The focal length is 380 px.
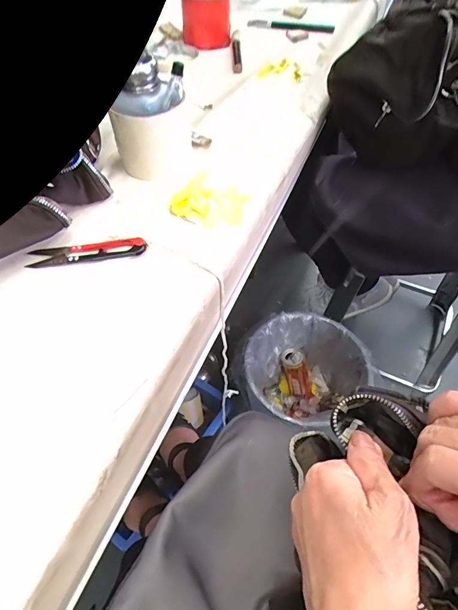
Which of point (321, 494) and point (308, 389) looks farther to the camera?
point (308, 389)

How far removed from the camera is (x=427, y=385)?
933 mm

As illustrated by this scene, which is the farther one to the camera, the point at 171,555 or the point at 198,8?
the point at 198,8

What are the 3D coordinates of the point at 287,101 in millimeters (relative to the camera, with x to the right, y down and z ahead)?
(75, -263, 492)

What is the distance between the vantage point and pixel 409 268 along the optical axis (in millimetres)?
680

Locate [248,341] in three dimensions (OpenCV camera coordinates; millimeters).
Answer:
(41, 76, 795)

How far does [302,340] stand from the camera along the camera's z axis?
84.5 cm

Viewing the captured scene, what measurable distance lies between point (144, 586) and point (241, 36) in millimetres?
722

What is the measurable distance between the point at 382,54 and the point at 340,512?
0.442 m

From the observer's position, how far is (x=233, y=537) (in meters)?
0.345

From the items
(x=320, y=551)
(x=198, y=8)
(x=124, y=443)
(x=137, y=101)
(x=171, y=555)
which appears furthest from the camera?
(x=198, y=8)

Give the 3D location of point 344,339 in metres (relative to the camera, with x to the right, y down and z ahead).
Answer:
(0.244, 0.073, 0.804)

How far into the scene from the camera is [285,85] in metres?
0.522

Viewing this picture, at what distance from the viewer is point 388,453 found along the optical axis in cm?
23.6

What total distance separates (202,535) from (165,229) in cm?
28.1

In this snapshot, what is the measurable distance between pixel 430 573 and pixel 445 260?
0.537 meters

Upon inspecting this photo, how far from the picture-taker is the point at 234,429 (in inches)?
15.39

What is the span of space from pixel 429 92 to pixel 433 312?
32.46 inches

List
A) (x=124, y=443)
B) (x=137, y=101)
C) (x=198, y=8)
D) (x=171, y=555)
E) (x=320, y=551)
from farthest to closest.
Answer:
(x=198, y=8) → (x=137, y=101) → (x=171, y=555) → (x=124, y=443) → (x=320, y=551)

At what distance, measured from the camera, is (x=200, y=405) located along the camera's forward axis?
32.77 inches

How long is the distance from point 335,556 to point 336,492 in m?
0.028

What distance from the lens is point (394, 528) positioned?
0.582 ft

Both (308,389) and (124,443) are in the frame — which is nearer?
(124,443)
